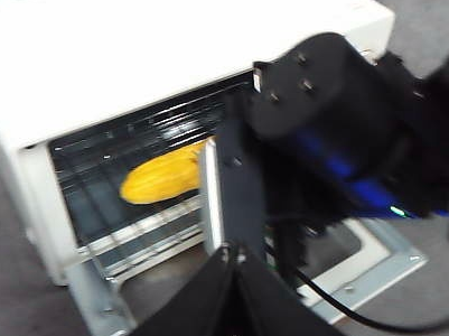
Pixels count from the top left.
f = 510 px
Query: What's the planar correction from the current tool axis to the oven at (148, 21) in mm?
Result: Left: 74 millimetres; up: 27 millimetres
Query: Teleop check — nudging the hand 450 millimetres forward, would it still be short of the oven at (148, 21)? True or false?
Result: False
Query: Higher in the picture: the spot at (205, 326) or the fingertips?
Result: The fingertips
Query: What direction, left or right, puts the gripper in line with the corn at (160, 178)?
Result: Left
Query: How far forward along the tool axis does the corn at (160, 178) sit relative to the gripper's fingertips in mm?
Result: 297 millimetres
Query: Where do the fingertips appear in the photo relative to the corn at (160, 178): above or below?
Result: Below
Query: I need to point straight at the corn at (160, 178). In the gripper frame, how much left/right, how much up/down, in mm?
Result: Left: 64 millimetres; down: 100 millimetres
